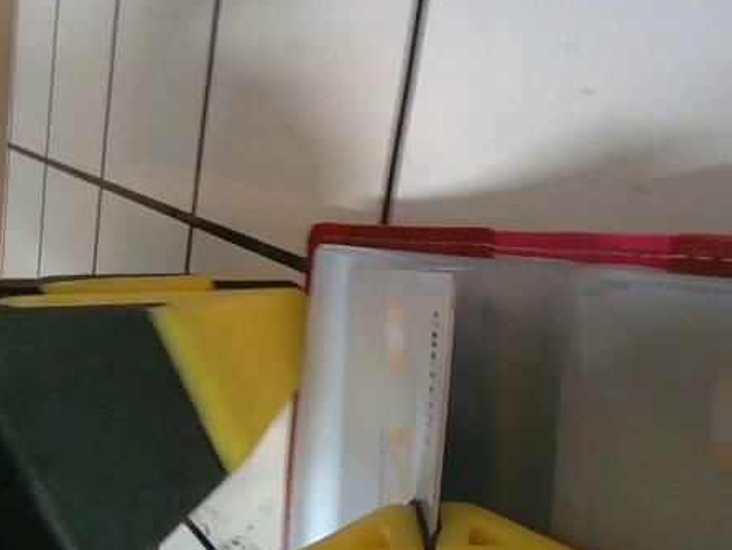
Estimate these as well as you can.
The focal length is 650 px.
Input: depth of the spot at 37,239
1. 63.9cm
2. 169.7cm
3. 104.1cm
4. 39.2cm
Output: 4
Input: how far between the spot at 589,37 and the card at 402,379
1. 6.6cm
2. 14.3cm
Output: 1
Input: Camera distance of the spot at 418,312?
1. 11.3cm
2. 18.5cm
Output: 1
Input: Please report the distance between the lens and the card at 402,379.
1. 17.5cm
2. 26.2cm
3. 11.8cm
Output: 3
Input: What's the z-distance of the spot at 94,107 from the camera?
1. 7.9cm
2. 15.7cm
3. 31.3cm
Output: 3
Input: What's the distance between the spot at 35,443 and the spot at 94,107?
1. 57.8cm
2. 23.3cm
3. 36.7cm
Output: 2
